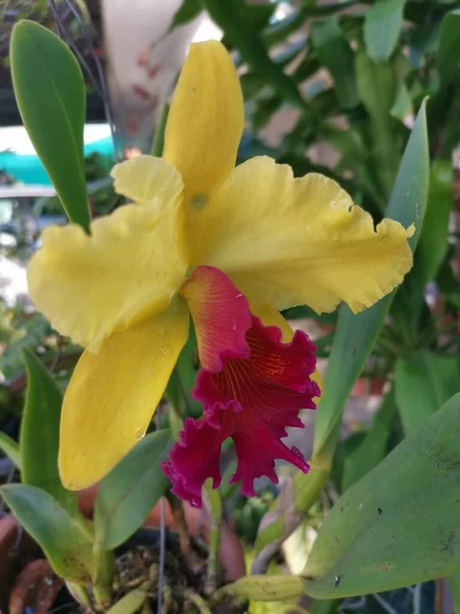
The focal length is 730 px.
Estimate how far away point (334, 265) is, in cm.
24.4
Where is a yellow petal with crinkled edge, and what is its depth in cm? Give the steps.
Pixel: (301, 242)
Endpoints: (202, 211), (405, 272)
Apparent size = sqrt((405 - 202)^2 + (272 - 211)^2) = 212 px
True size ≈ 7.0 cm
Distance from the camera = focal length * true size / apparent size = 730 * 7.0 / 212 = 24.1 cm
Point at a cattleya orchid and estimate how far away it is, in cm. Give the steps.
Pixel: (208, 279)
Endpoints: (89, 484), (236, 75)
Apparent size = sqrt((236 - 89)^2 + (484 - 75)^2) = 435 px
True size ≈ 14.2 cm
Distance from the camera = focal length * true size / apparent size = 730 * 14.2 / 435 = 23.8 cm
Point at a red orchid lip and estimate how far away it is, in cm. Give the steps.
Pixel: (240, 392)
Endpoints: (228, 277), (242, 492)
Apparent size = sqrt((242 - 228)^2 + (492 - 277)^2) = 215 px
True size ≈ 7.1 cm
Distance from the camera = focal length * true size / apparent size = 730 * 7.1 / 215 = 24.1 cm
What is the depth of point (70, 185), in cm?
24.0
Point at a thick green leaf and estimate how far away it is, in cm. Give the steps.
Pixel: (351, 348)
Endpoints: (262, 557), (424, 105)
Apparent size = sqrt((424 - 262)^2 + (557 - 105)^2) = 480 px
True size ≈ 17.3 cm
Distance from the camera = focal length * true size / apparent size = 730 * 17.3 / 480 = 26.3 cm
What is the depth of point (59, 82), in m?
0.236
